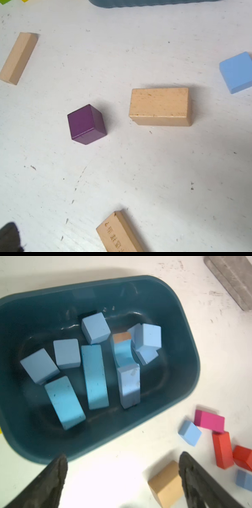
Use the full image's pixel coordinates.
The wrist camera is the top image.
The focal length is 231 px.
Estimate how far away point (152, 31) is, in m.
0.297
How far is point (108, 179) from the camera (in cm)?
25.0
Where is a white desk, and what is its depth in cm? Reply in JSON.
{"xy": [202, 9], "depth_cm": 28.5}
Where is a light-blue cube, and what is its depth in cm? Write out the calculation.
Location: (239, 71)
Opposite edges: (233, 56), (246, 88)
Apparent span = sqrt((246 - 233)^2 + (88 - 56)^2) = 35 px
Real span ≈ 3.3 cm
Depth = focal length * real span / apparent span = 231 * 3.3 / 35 = 21.8 cm
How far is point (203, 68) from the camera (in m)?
0.259
